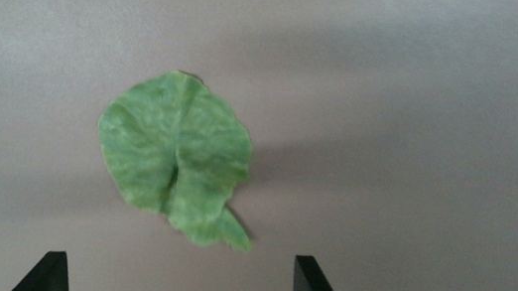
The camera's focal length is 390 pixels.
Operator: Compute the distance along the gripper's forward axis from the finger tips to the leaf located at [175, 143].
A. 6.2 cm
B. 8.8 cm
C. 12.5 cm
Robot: C
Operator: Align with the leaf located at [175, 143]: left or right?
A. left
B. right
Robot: A
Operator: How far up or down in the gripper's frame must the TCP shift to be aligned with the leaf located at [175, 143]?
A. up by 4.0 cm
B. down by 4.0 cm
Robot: A
